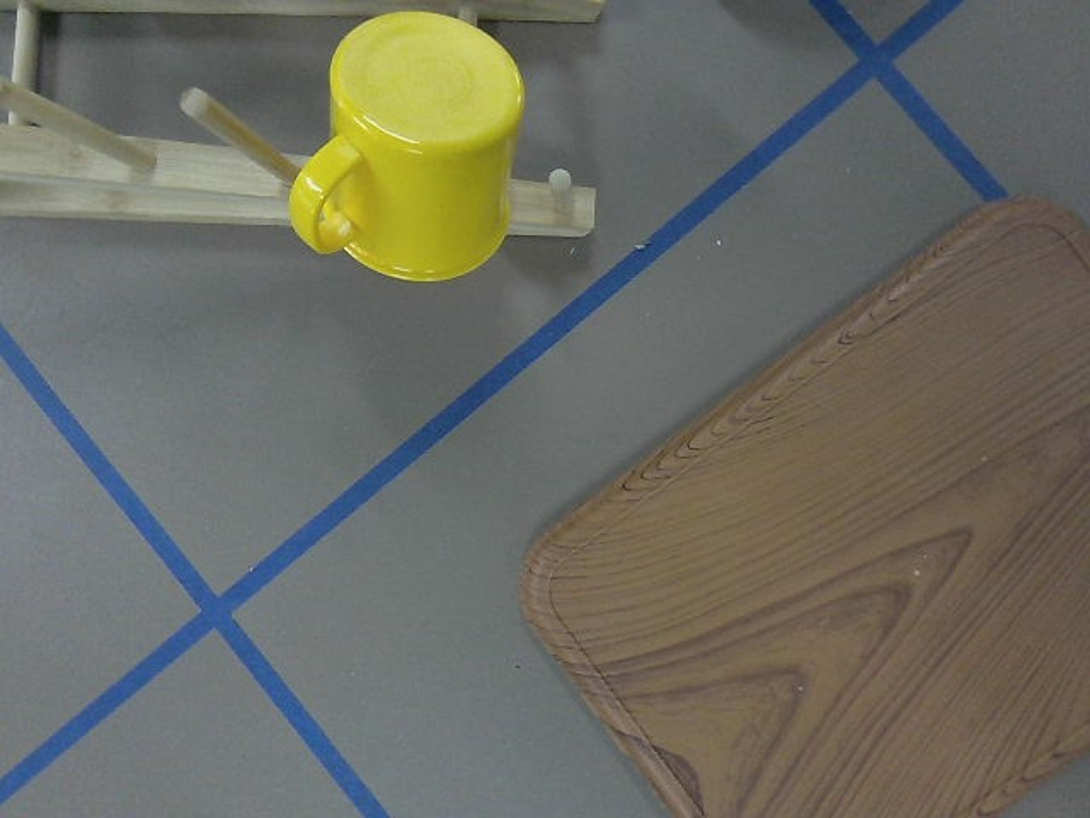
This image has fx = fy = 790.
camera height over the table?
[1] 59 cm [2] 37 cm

2

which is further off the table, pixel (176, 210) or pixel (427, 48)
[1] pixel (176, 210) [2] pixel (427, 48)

2

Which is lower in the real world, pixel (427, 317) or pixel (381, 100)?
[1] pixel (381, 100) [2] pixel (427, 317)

2

